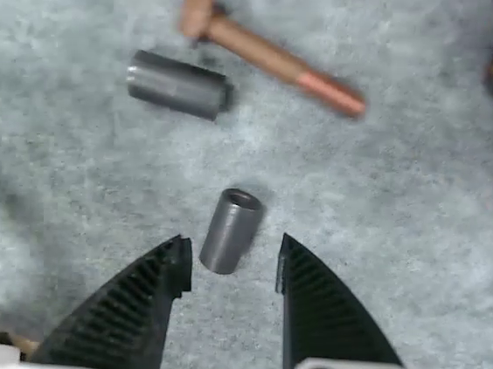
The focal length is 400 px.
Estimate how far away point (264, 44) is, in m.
0.138
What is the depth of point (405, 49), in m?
0.141
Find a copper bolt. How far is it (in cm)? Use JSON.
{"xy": [269, 53], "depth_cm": 13.8}
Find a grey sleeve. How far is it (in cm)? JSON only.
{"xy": [231, 231], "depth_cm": 16.3}
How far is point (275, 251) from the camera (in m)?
0.180
